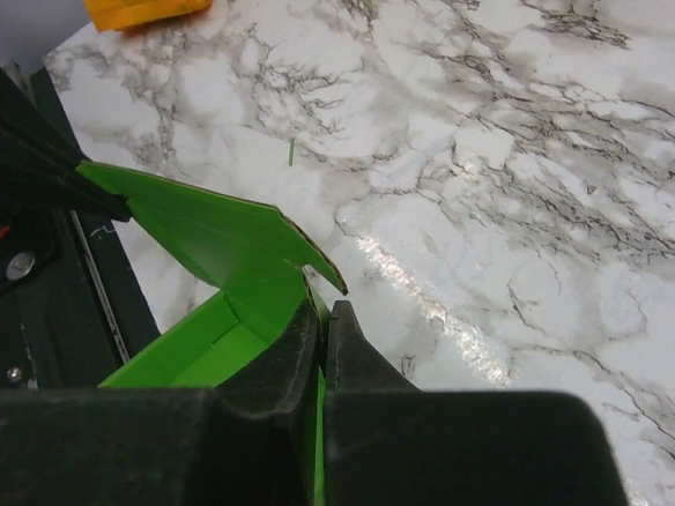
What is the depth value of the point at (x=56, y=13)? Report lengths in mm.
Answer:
That's 596 mm.
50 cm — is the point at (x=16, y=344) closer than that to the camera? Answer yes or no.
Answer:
Yes
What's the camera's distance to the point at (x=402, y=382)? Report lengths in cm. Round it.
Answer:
That's 8 cm.
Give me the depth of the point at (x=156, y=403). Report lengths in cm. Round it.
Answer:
Looks like 3 cm.
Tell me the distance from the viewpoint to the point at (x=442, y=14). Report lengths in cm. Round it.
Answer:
Roughly 38 cm.
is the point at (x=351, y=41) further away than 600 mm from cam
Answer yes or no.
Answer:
No
